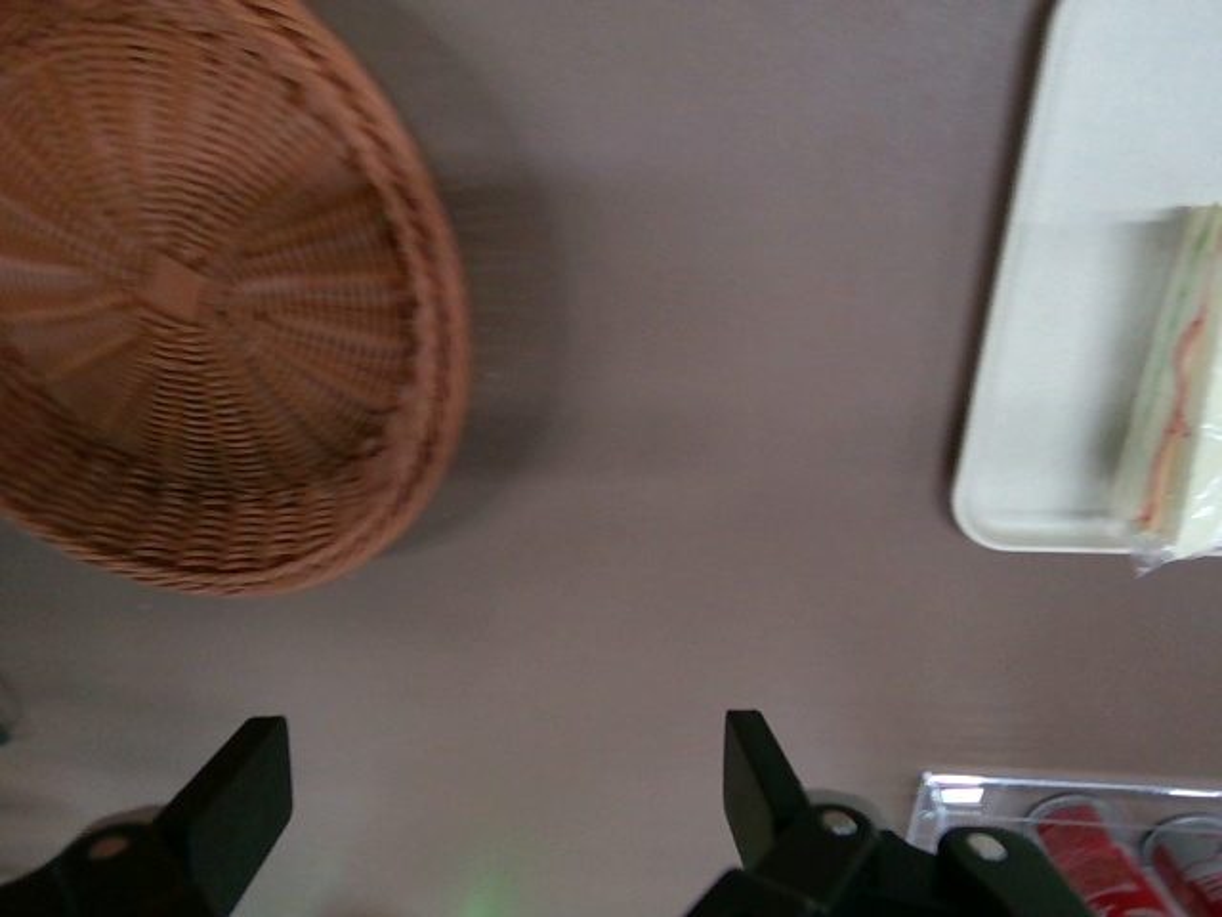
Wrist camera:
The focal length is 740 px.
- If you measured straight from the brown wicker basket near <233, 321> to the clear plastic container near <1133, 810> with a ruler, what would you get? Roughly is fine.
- 0.59 m
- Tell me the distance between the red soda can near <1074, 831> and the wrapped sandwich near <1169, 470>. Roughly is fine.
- 0.26 m
